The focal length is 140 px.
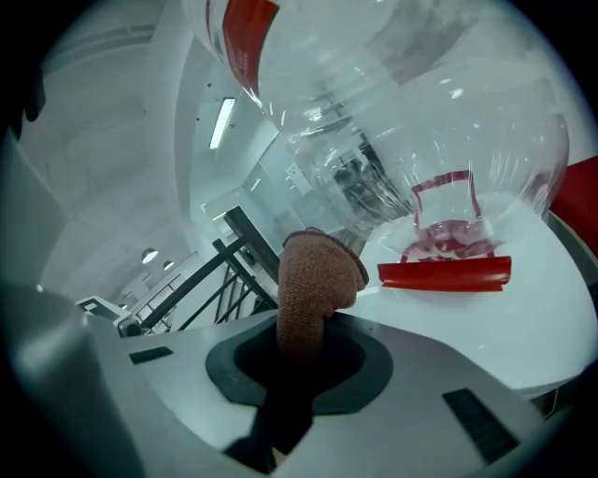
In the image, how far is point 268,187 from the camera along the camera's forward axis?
10.799 ft

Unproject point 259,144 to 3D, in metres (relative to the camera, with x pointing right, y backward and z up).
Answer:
(-0.916, -2.609, 2.051)

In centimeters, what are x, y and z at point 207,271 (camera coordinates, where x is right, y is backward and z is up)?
(-74.0, -97.6, -24.5)

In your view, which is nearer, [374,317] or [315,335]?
[315,335]

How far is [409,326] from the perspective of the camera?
0.336ft

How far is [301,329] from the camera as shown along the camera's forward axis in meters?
0.070

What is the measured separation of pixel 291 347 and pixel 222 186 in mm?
4050

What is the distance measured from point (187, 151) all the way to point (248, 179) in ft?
8.075

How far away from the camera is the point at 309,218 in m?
3.228

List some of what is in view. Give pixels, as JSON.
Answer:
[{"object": "bottle", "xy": [402, 121]}, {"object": "water dispenser", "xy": [477, 322]}]

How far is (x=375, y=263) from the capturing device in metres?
0.211

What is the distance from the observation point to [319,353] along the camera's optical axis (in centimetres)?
7.2

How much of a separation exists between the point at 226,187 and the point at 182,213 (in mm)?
1438

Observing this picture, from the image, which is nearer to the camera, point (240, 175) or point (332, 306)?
point (332, 306)

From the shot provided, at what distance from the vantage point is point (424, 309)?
0.337 ft

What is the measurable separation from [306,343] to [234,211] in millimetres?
1326

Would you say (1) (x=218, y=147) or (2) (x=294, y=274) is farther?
(1) (x=218, y=147)

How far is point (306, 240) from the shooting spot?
9.3cm
